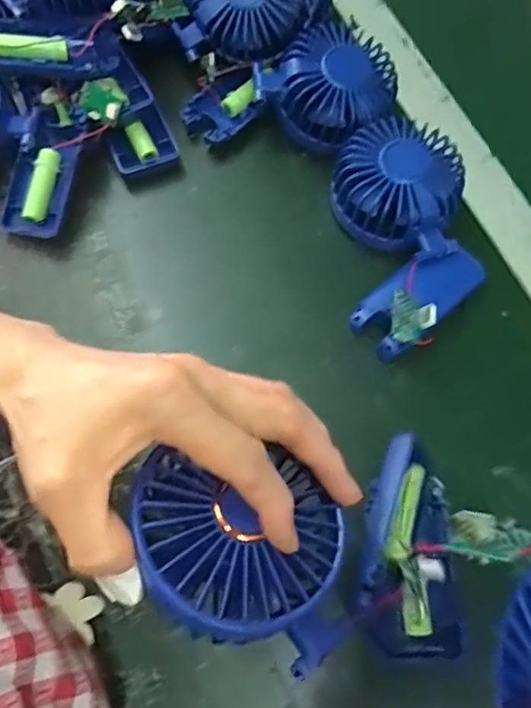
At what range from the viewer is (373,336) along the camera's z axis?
36.8 cm

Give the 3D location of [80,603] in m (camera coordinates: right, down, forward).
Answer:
(-0.093, 0.125, 0.284)

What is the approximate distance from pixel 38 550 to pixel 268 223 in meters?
0.258

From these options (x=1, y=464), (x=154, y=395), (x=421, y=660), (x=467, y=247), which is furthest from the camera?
(x=467, y=247)

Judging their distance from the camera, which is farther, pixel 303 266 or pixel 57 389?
pixel 303 266

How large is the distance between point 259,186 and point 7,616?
314mm

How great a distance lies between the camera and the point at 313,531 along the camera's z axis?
23.6 centimetres

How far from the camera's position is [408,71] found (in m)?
0.443

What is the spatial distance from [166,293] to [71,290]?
6.4 centimetres

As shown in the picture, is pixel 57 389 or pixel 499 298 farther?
pixel 499 298

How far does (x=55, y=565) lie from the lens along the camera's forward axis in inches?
12.64

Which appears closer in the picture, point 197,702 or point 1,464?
point 197,702

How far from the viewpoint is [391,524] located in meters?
0.265

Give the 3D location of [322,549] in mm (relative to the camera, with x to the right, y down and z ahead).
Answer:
(24, 80, 234)

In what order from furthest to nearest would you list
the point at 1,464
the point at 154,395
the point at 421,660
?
the point at 1,464, the point at 421,660, the point at 154,395

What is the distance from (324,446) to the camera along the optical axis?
239 mm

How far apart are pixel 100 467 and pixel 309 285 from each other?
22.5 cm

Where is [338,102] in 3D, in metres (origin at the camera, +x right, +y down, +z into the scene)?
(0.051, -0.176, 0.397)

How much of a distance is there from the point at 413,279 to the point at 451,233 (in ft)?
0.133

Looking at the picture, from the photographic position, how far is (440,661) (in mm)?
296

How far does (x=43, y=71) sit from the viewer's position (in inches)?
15.23

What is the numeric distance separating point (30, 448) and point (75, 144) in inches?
9.98

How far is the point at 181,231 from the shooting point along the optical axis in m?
0.401
